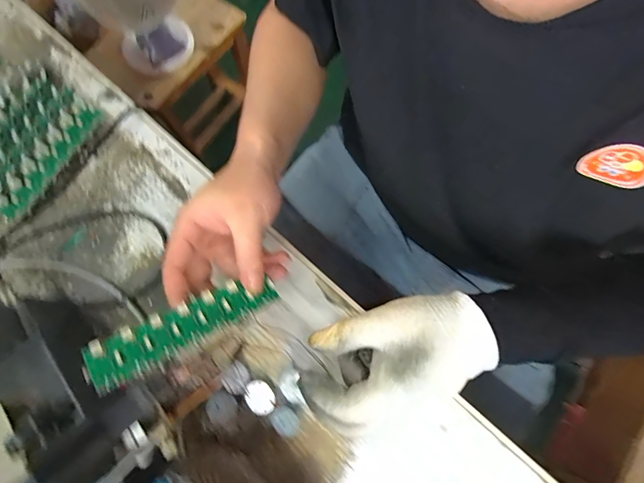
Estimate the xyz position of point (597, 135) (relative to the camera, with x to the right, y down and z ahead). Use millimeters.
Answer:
(169, -65, 230)

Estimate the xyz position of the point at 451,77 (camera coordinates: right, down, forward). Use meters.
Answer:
(0.092, -0.116, 0.266)

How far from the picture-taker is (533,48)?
0.716ft

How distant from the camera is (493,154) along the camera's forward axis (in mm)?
292

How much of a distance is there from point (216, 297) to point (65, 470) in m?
0.135

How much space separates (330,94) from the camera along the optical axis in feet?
1.395

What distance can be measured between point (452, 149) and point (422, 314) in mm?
149

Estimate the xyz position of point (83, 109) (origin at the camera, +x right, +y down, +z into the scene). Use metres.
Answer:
(-0.250, -0.138, 0.392)

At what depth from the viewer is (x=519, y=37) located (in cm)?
22.0

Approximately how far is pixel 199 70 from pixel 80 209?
56.5 cm

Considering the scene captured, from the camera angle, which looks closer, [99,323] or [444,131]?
[444,131]

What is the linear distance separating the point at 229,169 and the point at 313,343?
16.1cm

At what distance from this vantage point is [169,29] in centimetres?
79.1

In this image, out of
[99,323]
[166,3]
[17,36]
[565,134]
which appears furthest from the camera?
[166,3]

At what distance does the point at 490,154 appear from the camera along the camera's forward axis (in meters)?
0.294

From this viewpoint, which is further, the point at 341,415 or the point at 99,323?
the point at 99,323

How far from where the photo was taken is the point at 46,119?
37.4 cm

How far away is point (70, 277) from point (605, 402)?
74.8 centimetres

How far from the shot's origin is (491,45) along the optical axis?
23.2 cm

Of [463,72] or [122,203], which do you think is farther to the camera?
[122,203]

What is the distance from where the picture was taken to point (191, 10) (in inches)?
32.33

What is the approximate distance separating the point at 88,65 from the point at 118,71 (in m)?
0.601

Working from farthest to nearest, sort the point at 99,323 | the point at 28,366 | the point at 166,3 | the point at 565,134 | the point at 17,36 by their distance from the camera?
the point at 166,3 > the point at 17,36 > the point at 99,323 > the point at 28,366 > the point at 565,134
